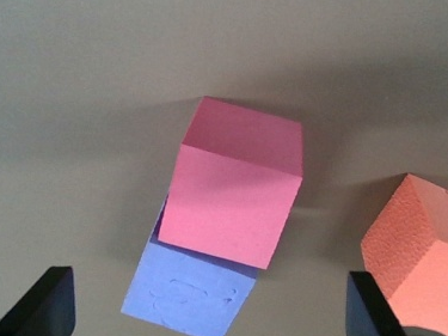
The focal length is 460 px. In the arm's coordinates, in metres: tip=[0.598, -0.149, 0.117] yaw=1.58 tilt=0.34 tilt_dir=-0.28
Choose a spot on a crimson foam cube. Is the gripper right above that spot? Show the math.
Crimson foam cube: at (234, 187)
Going straight down, the gripper lands at: (232, 193)
Error right in the image: about 0.001 m
Error up in the image: about 0.003 m
Image right, in the arm's axes = (cos(yaw), sin(yaw)) = (cos(1.58), sin(1.58)) = (-0.009, 1.000)
Image up, in the arm's axes = (-sin(yaw), cos(yaw)) = (-1.000, -0.009)
Move = error right * image right + error up * image up = 0.001 * (-0.009, 1.000) + 0.003 * (-1.000, -0.009) = (-0.003, 0.001) m
Goal = tip + move = (0.598, -0.149) + (-0.003, 0.001) = (0.595, -0.148) m
Distance to move = sqrt((-0.003)^2 + 0.001^2) = 0.003 m
Lined up (within 0.02 m)? 0.003 < 0.02, so yes
